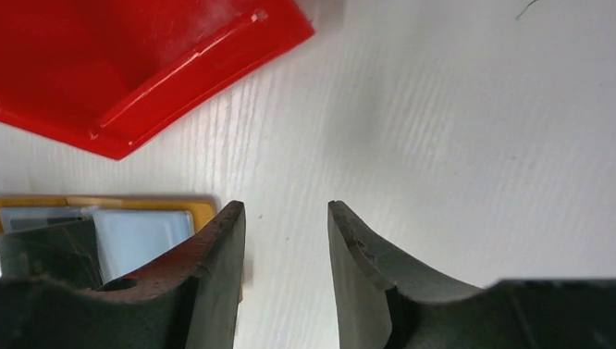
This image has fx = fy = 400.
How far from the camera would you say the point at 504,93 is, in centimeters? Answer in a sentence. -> Relative to the camera, the point at 504,93 sits at a depth of 19.7 cm.
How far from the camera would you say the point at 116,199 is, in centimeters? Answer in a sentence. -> Relative to the camera, the point at 116,199 sits at a depth of 24.6 cm.
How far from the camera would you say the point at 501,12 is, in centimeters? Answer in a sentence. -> Relative to the camera, the point at 501,12 sits at a depth of 18.5 cm.
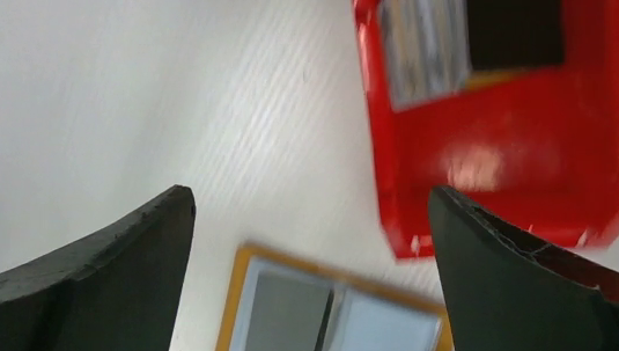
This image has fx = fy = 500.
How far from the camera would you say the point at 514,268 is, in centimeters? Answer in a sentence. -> Relative to the camera, the point at 514,268 sits at a depth of 8.7 cm.
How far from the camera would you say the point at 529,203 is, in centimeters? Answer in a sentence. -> Relative to the camera, the point at 529,203 sits at a depth of 29.7 cm.
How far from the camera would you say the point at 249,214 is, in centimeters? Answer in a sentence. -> Relative to the camera, the point at 249,214 sits at a depth of 35.3 cm.
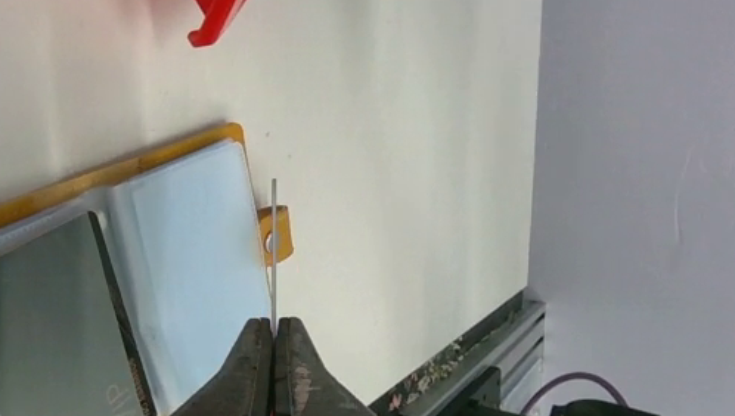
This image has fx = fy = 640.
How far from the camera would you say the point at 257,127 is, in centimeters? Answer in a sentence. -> Relative to the camera, the point at 257,127 sits at a depth of 28.5 cm.
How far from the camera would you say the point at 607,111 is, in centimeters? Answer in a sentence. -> Relative to the camera, the point at 607,111 sits at a depth of 74.8 cm.
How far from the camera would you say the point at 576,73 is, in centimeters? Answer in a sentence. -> Relative to the camera, the point at 576,73 sits at a depth of 75.7 cm.
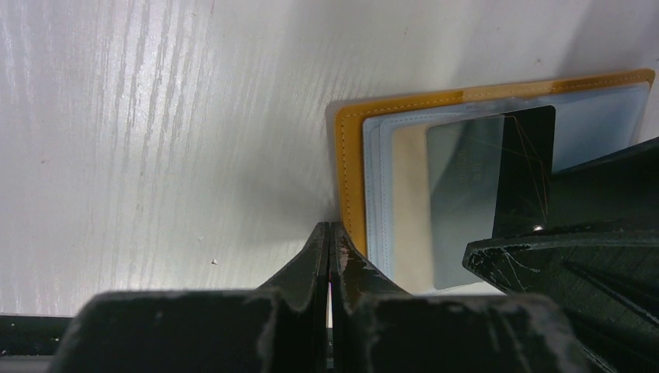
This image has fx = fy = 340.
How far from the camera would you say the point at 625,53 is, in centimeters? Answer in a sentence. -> Relative to the camera, the point at 625,53 sits at a depth of 15.7 cm.
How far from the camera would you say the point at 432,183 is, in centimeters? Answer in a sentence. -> Relative to the camera, the point at 432,183 sits at a depth of 14.7 cm.
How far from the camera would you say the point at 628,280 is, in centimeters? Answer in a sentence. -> Relative to the camera, the point at 628,280 sits at a depth of 9.6 cm.
